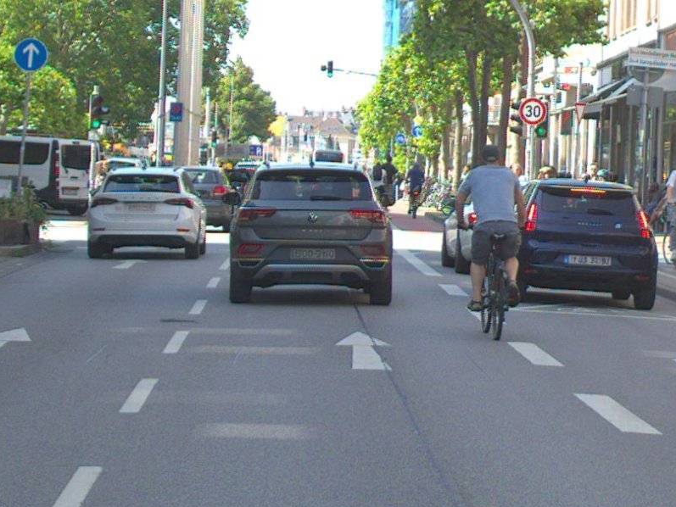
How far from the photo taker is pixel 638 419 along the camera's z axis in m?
18.5

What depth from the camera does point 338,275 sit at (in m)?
30.8

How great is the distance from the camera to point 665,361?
24.6m

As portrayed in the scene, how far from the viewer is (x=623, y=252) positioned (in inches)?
1337

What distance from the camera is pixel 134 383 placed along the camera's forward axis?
20.0 m

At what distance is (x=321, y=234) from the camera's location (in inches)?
1211

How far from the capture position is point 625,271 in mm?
33945

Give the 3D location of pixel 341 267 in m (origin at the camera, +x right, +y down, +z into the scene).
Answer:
(0.04, 0.15, 30.75)

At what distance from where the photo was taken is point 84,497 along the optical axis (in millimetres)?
13265

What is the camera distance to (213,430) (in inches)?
655
